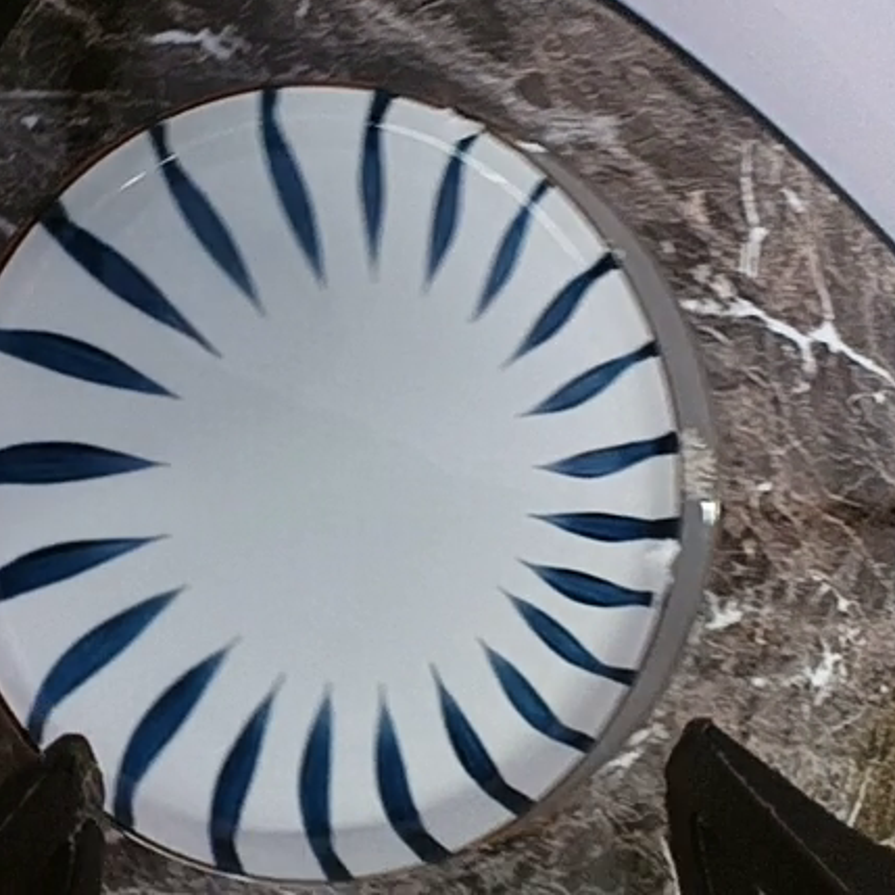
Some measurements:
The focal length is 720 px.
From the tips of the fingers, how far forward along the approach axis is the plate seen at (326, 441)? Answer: 9.0 cm.
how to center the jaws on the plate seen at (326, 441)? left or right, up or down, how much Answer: Left by 1.4 cm / up by 0.7 cm.
